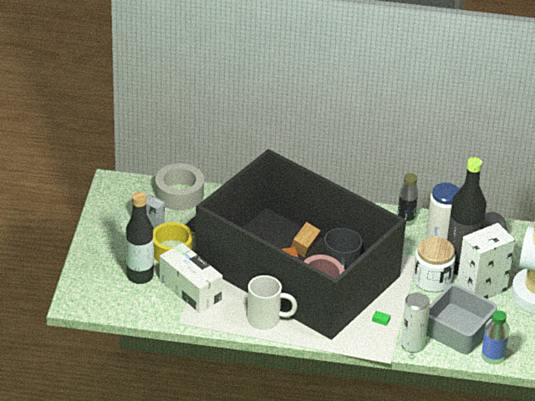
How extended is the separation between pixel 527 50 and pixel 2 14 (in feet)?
8.294

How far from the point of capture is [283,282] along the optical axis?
4067 mm

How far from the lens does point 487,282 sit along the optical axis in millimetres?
4146

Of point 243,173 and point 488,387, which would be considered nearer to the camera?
point 243,173

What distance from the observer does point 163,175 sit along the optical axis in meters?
4.392

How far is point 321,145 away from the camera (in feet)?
15.267

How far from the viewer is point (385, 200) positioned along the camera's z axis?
473.6 cm

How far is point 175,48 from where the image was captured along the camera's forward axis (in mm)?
4526

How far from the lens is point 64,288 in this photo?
163.87 inches

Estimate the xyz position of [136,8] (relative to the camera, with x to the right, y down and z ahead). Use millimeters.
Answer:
(-309, -453, 4466)

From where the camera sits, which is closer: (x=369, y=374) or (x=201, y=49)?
(x=201, y=49)

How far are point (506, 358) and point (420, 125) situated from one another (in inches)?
29.55

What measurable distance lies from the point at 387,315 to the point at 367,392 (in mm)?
1054

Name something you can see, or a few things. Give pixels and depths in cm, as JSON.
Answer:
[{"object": "block", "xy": [305, 239], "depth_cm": 423.6}]

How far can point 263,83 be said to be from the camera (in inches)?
179.28

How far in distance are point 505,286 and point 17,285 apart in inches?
68.17

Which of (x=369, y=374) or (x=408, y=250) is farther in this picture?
(x=369, y=374)

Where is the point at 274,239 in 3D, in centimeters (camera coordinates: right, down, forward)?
(1.6, 8.8, 430.1)
